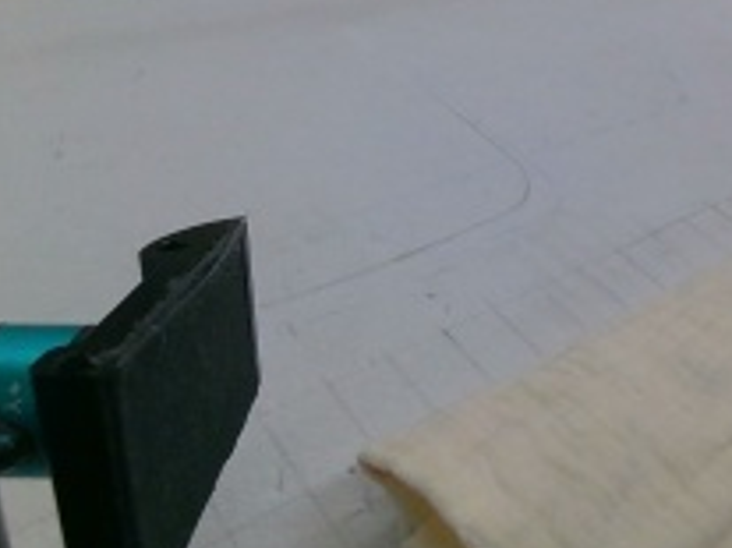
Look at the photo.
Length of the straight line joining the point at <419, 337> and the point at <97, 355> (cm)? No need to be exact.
16 centimetres
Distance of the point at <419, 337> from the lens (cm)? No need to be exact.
22 centimetres
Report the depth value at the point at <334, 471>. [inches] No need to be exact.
7 inches
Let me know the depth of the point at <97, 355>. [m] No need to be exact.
0.07 metres
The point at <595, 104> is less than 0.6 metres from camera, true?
yep
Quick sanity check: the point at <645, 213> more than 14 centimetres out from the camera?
yep
